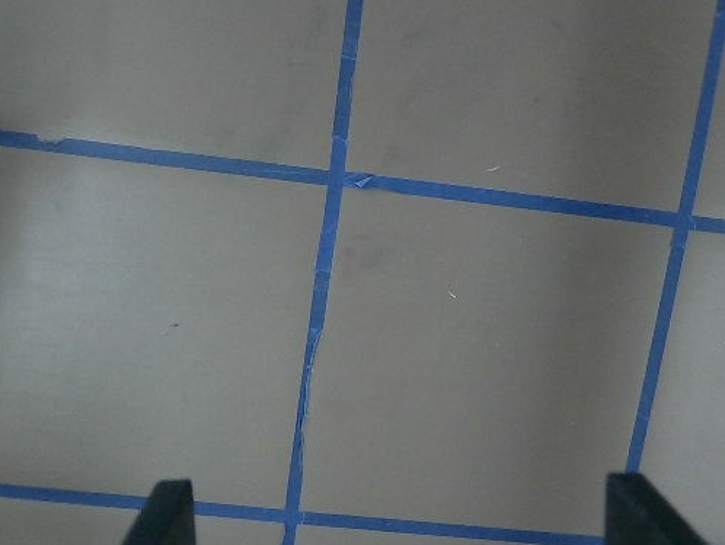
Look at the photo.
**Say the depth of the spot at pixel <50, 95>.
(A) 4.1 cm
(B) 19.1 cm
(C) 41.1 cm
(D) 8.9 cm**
C

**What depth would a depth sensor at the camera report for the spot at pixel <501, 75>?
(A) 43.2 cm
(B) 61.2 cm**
A

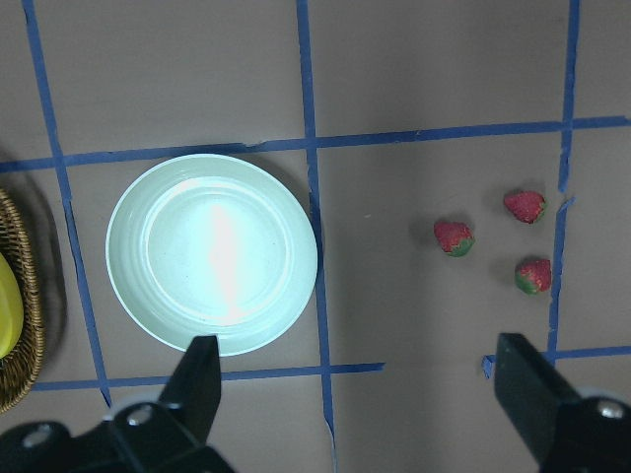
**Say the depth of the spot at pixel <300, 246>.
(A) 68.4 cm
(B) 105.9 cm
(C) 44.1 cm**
C

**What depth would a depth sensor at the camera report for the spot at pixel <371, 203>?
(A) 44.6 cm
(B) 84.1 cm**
A

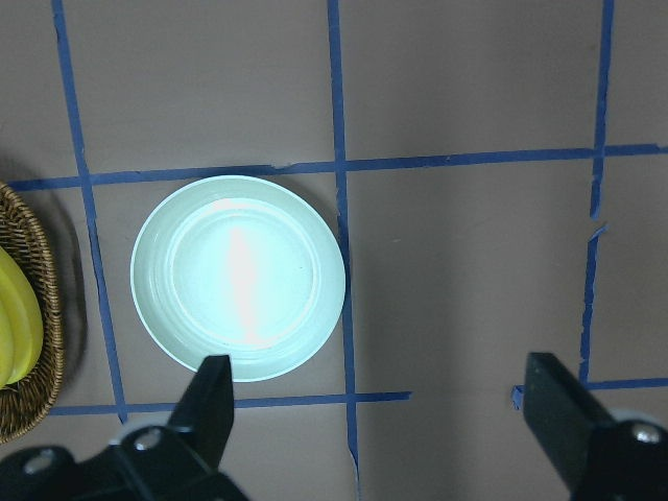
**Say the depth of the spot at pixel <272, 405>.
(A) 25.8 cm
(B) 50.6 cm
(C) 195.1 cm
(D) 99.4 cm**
B

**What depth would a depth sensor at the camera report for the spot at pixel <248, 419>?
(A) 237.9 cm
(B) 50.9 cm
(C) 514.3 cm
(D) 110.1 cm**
B

